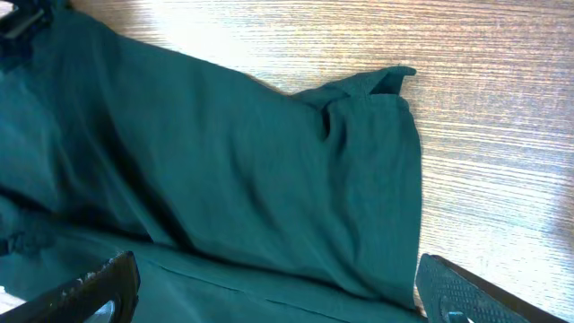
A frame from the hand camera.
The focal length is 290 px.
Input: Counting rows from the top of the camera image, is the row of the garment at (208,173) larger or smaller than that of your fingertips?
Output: Smaller.
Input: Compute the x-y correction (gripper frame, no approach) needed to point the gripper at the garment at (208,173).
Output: 0.070 metres left, 0.049 metres down.
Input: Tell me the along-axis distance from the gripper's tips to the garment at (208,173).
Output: 0.163 metres.
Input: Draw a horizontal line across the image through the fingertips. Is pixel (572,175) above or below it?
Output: Above.
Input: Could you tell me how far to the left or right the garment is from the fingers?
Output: 0.070 metres left.
